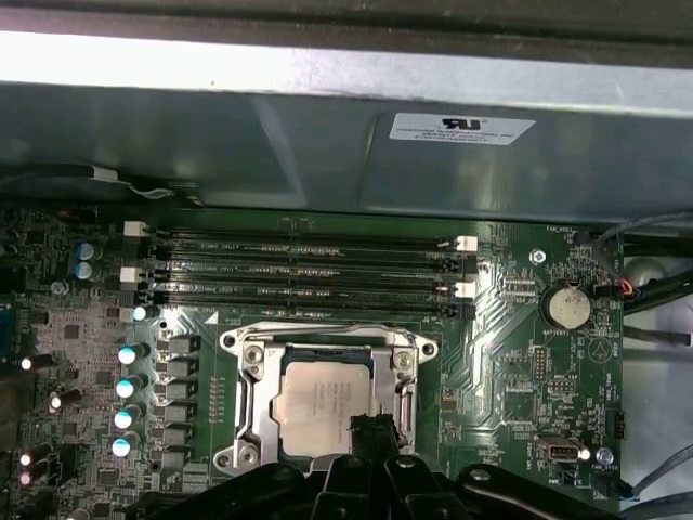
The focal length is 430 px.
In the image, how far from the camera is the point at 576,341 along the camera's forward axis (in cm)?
20.7

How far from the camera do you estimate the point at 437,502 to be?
0.091 m

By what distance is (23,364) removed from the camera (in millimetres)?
188

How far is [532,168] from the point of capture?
0.126m

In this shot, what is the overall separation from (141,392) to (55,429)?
0.142 feet

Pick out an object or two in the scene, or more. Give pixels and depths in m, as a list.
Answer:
- socket [327, 393]: 0.195 m

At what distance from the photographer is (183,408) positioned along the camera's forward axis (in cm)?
19.4

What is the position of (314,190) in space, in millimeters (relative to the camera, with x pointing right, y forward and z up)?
(-12, 169, 29)

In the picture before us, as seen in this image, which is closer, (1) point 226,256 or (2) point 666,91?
(2) point 666,91

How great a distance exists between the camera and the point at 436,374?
20.4 cm

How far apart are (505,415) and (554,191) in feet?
0.367

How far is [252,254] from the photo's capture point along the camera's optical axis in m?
0.203

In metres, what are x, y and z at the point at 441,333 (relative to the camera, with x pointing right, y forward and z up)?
(0.046, 0.205, -0.033)

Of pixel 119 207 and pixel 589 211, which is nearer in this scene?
pixel 589 211

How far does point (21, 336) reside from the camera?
20.0cm

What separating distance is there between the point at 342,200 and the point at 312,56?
127 millimetres

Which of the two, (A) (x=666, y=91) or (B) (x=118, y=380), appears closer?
(A) (x=666, y=91)

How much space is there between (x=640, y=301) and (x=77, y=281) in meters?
0.279
